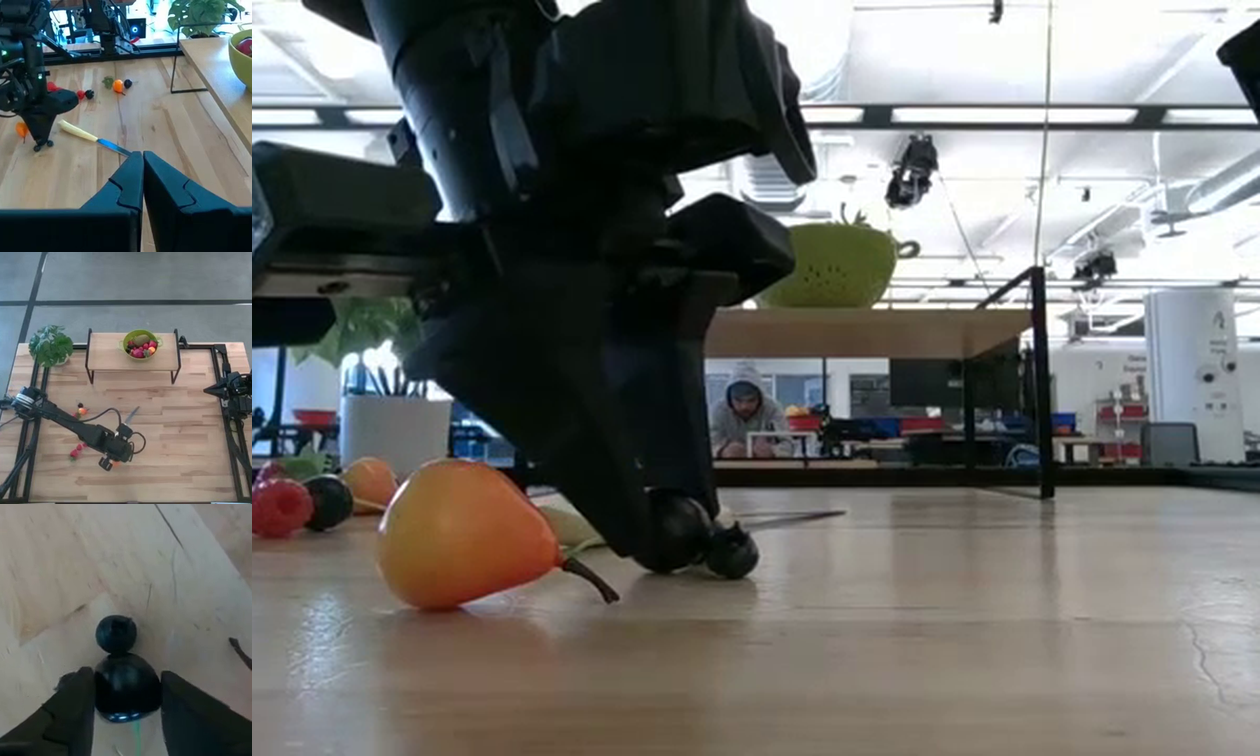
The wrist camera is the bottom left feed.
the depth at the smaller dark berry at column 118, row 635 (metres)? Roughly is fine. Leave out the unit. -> 0.11
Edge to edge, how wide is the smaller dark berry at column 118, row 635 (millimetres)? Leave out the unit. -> 15
